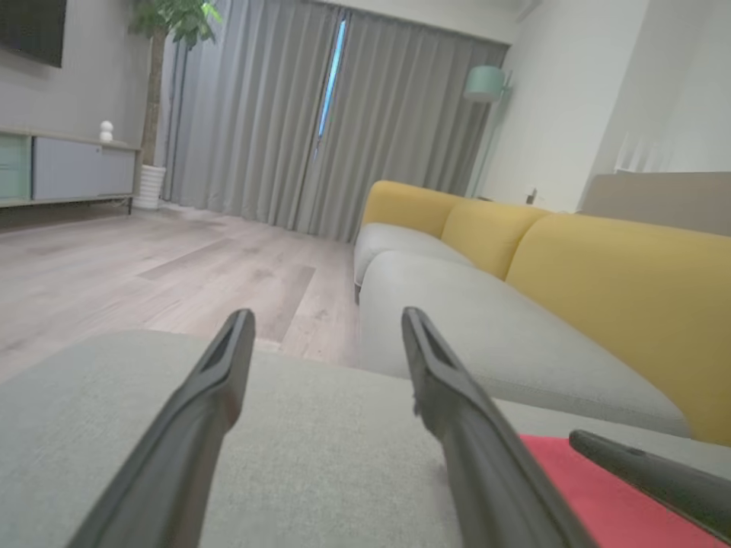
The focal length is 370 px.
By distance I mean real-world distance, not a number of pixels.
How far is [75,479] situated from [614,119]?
2.216m

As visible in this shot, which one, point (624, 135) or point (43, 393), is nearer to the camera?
point (43, 393)

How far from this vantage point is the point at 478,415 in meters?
0.072

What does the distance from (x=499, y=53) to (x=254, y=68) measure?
2.231 meters

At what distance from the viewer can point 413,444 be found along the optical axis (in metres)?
0.335

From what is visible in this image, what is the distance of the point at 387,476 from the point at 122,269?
5.556 ft

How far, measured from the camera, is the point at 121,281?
4.714 feet

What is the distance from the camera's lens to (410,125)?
360.3cm

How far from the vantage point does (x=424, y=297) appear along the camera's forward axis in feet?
3.167

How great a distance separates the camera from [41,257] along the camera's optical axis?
4.744 feet

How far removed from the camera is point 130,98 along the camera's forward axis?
9.271 ft

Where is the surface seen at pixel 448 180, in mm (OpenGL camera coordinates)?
(785, 901, -3737)

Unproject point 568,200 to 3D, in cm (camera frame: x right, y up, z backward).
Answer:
(100.5, 36.6, -197.0)

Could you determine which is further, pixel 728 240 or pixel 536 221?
pixel 536 221

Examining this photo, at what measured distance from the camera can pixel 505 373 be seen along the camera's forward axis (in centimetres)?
66.4

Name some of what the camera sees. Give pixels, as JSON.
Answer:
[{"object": "garment", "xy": [606, 502]}]

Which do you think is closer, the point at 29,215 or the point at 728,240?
the point at 728,240

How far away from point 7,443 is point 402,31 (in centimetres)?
398.4
